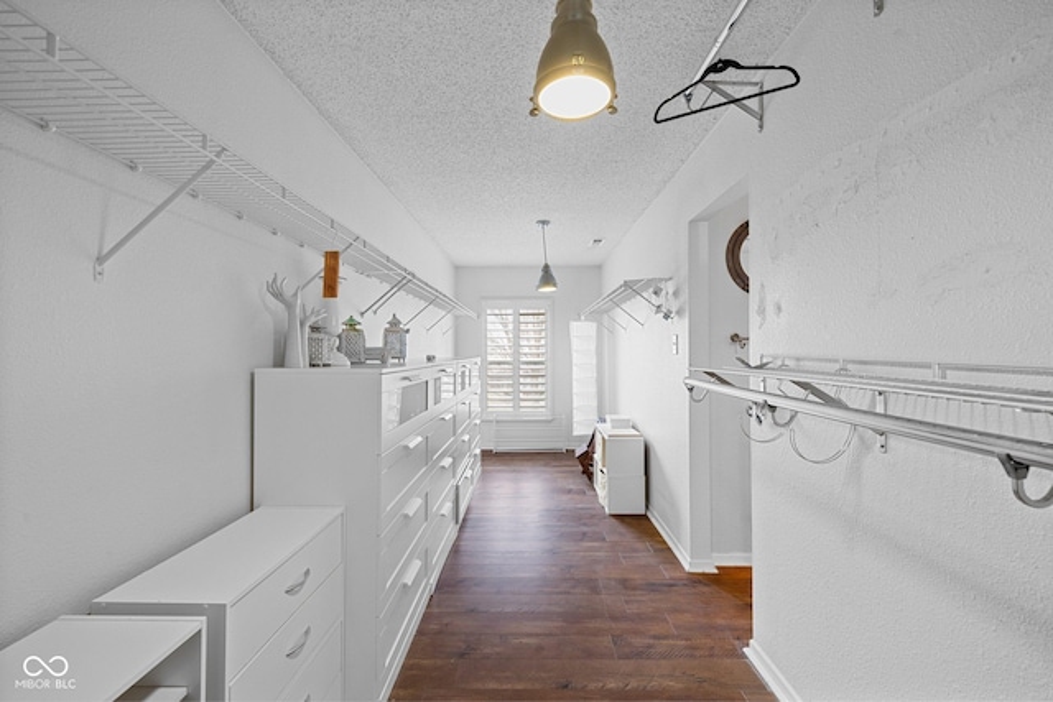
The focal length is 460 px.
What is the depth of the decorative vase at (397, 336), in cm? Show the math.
Edge pixels: (393, 314), (389, 362)
True size ≈ 28.2 cm
Size in pixels = √((393 − 389)² + (362 − 314)²) = 48 px
Distance = focal length × true size / size in pixels = 460 × 28.2 / 48 = 270.2 cm
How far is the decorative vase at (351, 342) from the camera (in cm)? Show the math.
Edge pixels: (353, 316), (350, 363)
True size ≈ 23.7 cm
Size in pixels = √((353 − 350)² + (363 − 316)²) = 47 px
Distance = focal length × true size / size in pixels = 460 × 23.7 / 47 = 232.0 cm
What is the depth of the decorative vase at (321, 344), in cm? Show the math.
Edge pixels: (320, 327), (320, 366)
True size ≈ 17.6 cm
Size in pixels = 366 − 327 = 39 px
Distance = focal length × true size / size in pixels = 460 × 17.6 / 39 = 207.6 cm
